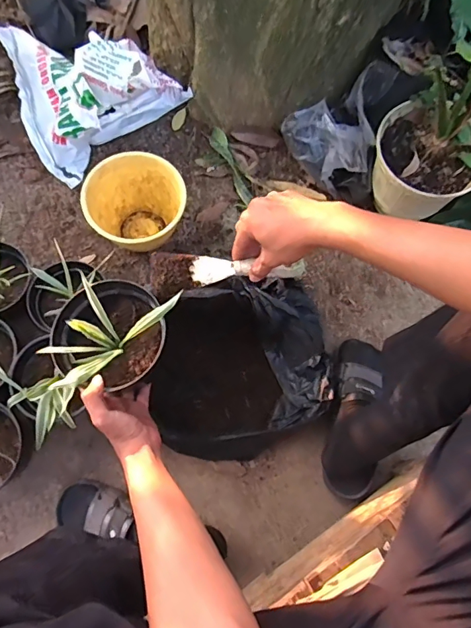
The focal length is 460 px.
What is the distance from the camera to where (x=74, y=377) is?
561mm

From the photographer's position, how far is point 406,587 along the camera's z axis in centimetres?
44.0

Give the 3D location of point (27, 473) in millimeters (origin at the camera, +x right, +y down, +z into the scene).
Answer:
(-340, 261, 745)

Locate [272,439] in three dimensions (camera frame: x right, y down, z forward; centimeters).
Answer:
(6.4, 22.0, 79.5)

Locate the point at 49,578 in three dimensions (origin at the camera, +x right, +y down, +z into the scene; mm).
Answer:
(-169, 242, 416)

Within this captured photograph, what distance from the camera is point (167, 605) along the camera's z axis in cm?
38.9

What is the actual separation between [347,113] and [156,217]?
43.9 centimetres

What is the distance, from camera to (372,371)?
77.9 cm

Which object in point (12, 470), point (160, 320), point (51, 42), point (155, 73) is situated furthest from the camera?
point (51, 42)

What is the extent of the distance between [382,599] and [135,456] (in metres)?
0.298

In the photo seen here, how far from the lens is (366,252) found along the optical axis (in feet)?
1.445

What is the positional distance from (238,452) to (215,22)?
718 mm

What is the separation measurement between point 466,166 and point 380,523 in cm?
60.6

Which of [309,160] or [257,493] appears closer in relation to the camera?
[257,493]

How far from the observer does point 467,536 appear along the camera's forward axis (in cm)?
43.7

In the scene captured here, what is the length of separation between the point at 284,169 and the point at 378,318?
1.201ft

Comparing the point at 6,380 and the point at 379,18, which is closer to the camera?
the point at 6,380

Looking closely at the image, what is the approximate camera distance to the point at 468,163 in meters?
0.790

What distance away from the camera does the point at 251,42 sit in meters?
0.756

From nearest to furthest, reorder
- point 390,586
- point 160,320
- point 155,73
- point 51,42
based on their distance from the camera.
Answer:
1. point 390,586
2. point 160,320
3. point 155,73
4. point 51,42

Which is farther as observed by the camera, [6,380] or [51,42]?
[51,42]

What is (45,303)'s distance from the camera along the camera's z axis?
76.1 cm

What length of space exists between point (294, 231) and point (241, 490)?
0.485m
